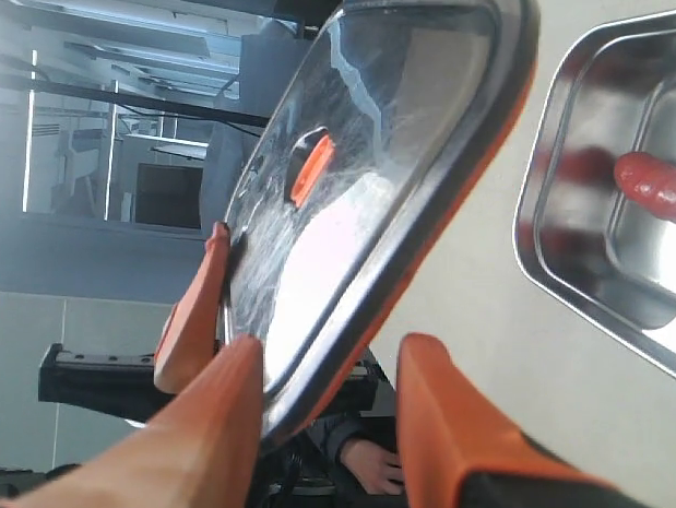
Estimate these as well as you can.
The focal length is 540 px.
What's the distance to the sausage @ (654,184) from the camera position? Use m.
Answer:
0.29
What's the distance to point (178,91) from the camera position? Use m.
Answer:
4.70
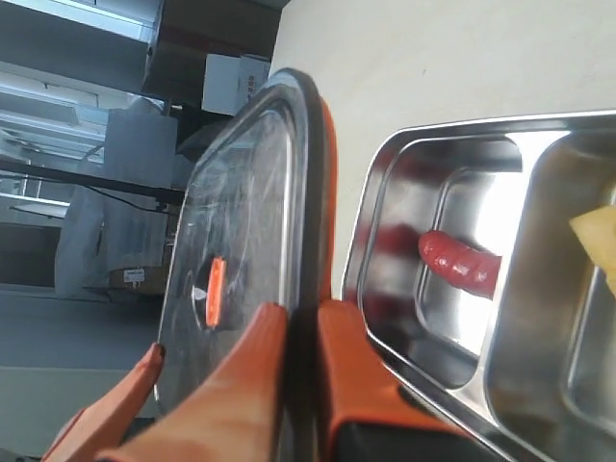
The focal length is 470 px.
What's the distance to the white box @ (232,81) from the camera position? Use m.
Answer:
1.53
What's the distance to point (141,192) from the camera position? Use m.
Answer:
1.43
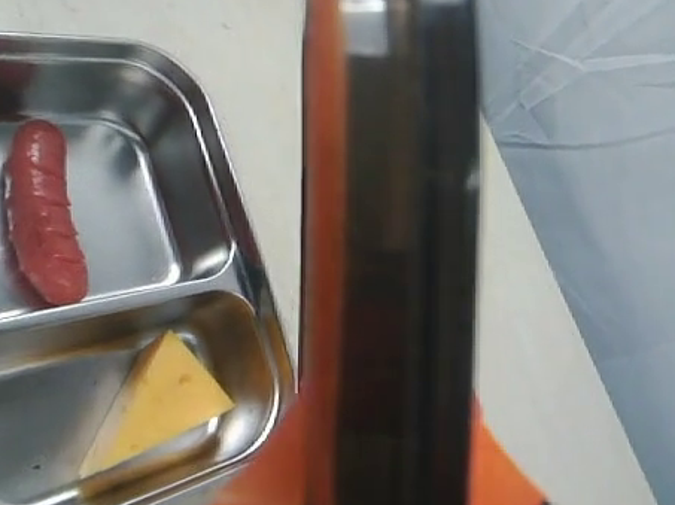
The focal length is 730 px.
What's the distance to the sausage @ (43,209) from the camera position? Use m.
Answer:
0.36
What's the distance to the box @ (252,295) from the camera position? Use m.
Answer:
0.38
